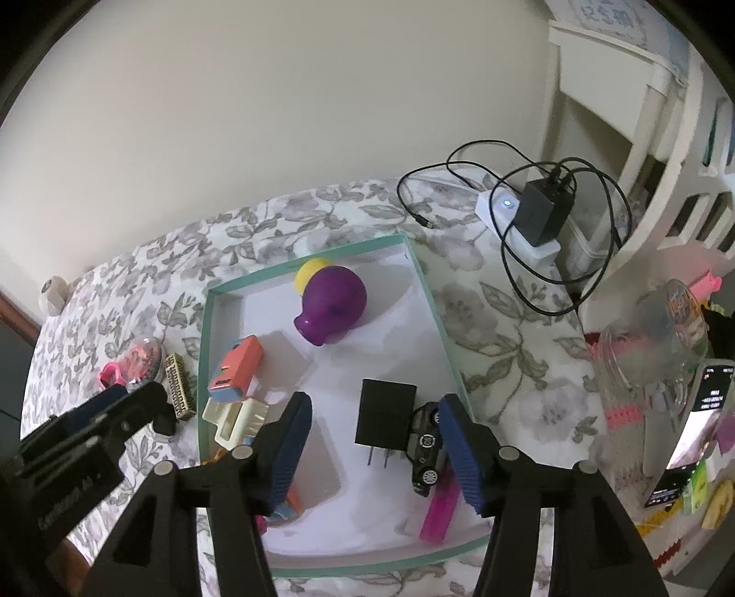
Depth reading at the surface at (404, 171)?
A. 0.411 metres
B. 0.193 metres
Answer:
A
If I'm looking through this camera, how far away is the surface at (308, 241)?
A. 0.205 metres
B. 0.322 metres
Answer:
B
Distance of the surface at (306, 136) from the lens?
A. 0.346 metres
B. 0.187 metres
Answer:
A
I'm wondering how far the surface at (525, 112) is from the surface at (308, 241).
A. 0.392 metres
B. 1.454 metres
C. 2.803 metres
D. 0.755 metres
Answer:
A
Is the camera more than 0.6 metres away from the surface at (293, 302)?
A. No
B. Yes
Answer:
A
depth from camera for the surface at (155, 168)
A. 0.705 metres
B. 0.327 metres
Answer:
B
